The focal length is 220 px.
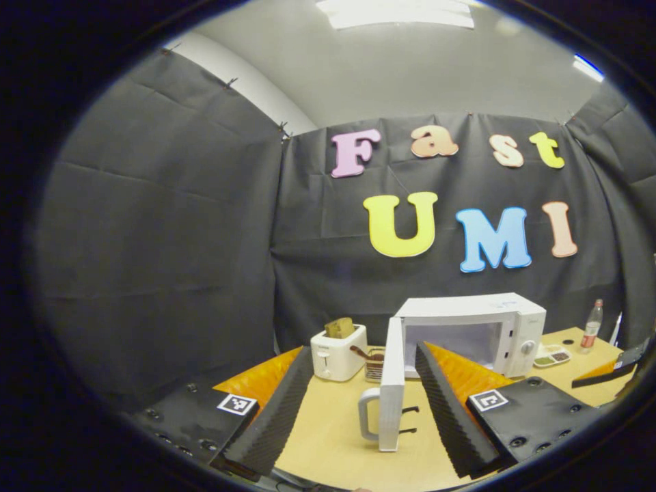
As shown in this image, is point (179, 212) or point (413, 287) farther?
point (413, 287)

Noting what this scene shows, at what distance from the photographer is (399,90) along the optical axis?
6.013 ft

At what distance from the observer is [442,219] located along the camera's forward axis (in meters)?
0.900

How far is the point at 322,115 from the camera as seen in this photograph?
243.6 centimetres

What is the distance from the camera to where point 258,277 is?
103.2cm

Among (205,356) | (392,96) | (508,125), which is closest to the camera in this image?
(205,356)

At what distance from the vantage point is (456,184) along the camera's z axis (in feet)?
2.953

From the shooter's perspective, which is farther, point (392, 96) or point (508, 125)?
point (392, 96)

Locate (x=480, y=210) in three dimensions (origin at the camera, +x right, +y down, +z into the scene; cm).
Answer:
(70.7, -20.1, 83.5)

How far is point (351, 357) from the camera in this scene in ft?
2.046

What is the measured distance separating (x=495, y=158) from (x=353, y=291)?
110.2cm

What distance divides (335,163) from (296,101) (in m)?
1.919

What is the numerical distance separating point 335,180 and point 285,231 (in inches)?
16.53

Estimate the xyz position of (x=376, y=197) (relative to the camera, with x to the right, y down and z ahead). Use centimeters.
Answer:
(23.2, -27.1, 103.2)

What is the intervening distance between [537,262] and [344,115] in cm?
278.4

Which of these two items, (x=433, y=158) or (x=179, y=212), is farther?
(x=433, y=158)

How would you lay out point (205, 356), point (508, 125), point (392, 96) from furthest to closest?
point (392, 96), point (508, 125), point (205, 356)

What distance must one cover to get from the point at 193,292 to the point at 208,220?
0.338 meters

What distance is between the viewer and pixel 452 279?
84.3 centimetres

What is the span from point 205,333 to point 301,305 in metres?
0.517

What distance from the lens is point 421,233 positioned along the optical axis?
3.010 feet

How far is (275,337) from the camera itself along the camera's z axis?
1117 mm

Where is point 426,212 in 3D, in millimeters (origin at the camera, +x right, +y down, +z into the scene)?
(448, -178, 925)
